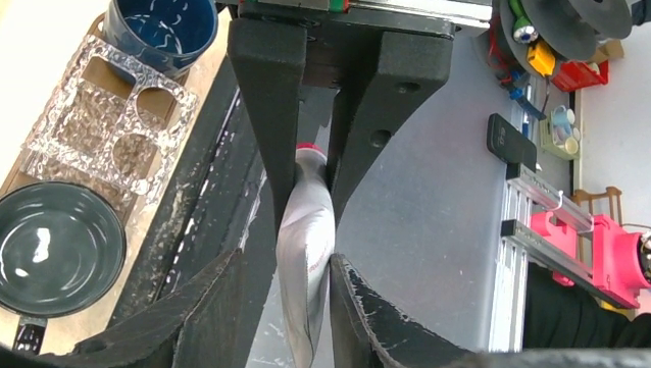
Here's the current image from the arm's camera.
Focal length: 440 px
- Order pixel <367, 229> and pixel <362, 124> by distance to the camera: which is closest?
- Out of pixel <367, 229> and pixel <362, 124>, closest to the camera is pixel <362, 124>.
- Order pixel <286, 151> and pixel <133, 326> by distance to the camera: which is closest?
- Out of pixel <286, 151> and pixel <133, 326>, closest to the camera is pixel <133, 326>.
- Order pixel <256, 363> and pixel <565, 136> by distance to the camera: which is closest?
- Out of pixel <256, 363> and pixel <565, 136>, closest to the camera is pixel <256, 363>.
- How far back from the lens is pixel <616, 62>? Report lengths in mm.
- The distance from the camera to pixel <616, 62> comes out to 2709 mm.
- What's the length of the vector from pixel <367, 229> to pixel <362, 124>? Report lengths in mm.
- The vector from pixel <367, 229> to pixel <362, 124> has a length of 443 mm.
